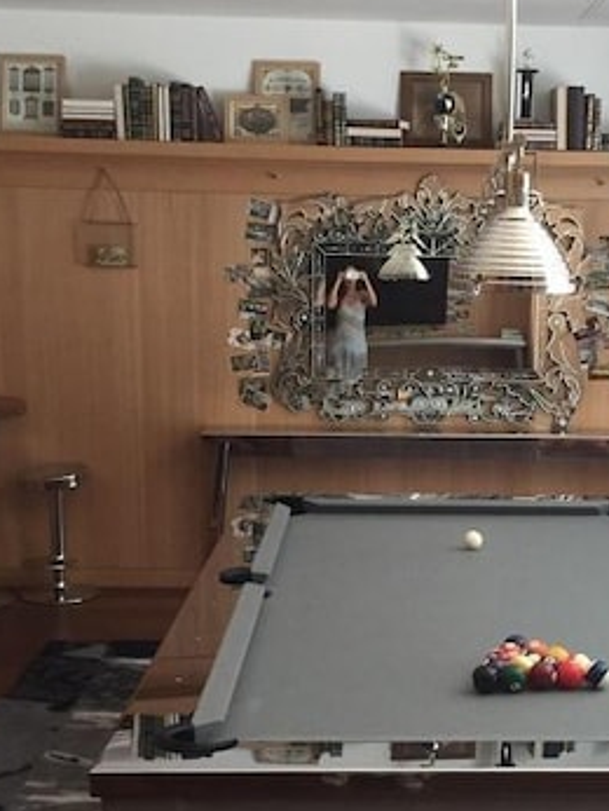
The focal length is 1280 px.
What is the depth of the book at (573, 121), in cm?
574.2
